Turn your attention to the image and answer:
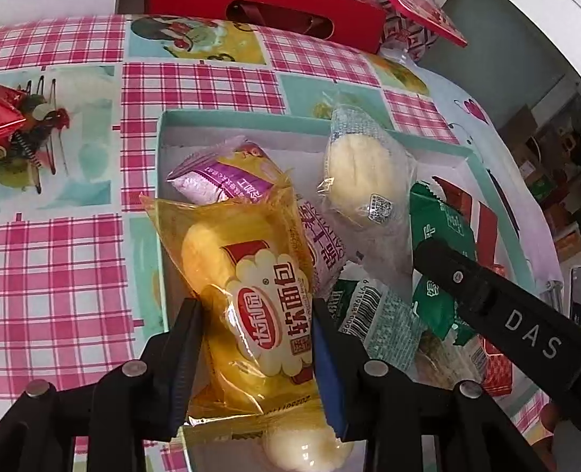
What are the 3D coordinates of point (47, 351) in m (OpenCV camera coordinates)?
(-0.109, 0.055, 0.112)

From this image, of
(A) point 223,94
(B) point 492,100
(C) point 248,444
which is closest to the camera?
(C) point 248,444

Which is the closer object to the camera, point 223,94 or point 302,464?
point 302,464

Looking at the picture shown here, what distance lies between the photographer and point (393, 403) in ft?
0.22

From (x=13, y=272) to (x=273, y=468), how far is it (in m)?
0.16

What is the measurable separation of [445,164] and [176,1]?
323mm

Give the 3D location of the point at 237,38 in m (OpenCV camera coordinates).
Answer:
(-0.042, -0.171, 0.243)

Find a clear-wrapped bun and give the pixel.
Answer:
[358, 177]

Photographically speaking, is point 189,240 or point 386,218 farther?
point 386,218

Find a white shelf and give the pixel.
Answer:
[572, 17]

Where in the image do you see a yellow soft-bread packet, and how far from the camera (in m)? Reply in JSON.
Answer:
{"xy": [246, 284], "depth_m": 0.099}

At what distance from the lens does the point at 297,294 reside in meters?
0.11

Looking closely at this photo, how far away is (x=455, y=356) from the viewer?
0.560 ft

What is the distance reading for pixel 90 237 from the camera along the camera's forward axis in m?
0.14

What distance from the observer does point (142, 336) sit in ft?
0.45

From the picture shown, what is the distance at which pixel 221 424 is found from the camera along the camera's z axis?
9.8 cm

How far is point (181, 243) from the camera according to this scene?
110 mm

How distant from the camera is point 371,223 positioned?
16.9 cm

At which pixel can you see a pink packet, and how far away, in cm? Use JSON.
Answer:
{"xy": [226, 177], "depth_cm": 14.4}

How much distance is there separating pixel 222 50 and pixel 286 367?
23.9cm

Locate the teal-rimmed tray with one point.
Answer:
(163, 156)

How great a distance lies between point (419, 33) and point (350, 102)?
37.6cm
